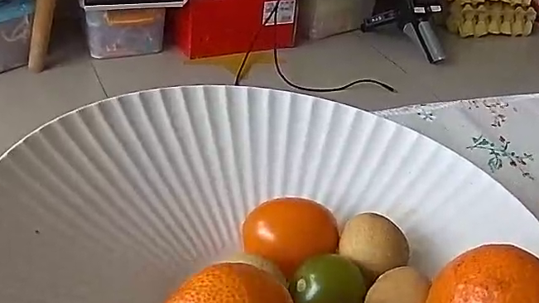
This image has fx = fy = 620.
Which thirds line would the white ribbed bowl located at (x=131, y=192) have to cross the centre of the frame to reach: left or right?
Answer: right
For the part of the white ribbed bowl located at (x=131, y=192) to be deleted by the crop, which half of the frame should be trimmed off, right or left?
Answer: left
